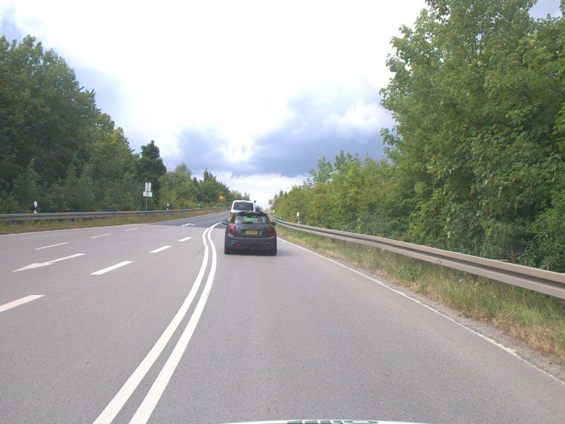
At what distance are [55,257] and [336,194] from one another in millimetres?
16157

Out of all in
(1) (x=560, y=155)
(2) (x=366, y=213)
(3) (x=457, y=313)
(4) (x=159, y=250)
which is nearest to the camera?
(3) (x=457, y=313)

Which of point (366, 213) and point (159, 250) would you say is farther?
point (366, 213)

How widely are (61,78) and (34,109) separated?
327 cm

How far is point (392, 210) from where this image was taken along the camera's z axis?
931 inches

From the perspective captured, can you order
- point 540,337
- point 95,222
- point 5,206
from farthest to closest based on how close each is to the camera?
point 95,222
point 5,206
point 540,337

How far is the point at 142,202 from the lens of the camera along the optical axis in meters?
50.5

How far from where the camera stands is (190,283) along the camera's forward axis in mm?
11467

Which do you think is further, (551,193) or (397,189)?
(397,189)

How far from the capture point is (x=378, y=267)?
1466cm

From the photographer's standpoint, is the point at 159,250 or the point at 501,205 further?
the point at 159,250

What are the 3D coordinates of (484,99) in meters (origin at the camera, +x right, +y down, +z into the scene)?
(4.93, -2.62, 13.73)

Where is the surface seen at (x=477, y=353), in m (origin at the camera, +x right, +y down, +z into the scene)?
(2.11, 1.46, 6.12)

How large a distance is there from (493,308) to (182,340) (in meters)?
4.34

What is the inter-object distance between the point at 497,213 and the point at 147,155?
47.0m

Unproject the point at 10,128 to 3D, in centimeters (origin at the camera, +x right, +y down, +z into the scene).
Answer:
(-1695, -499, 3618)

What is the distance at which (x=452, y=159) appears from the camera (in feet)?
48.3

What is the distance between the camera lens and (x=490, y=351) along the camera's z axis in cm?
616

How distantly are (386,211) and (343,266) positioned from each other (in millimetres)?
7210

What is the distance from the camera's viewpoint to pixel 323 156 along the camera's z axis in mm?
39871

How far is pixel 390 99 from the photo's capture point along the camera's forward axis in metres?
19.2

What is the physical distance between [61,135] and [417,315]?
1524 inches

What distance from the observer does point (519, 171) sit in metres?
11.0
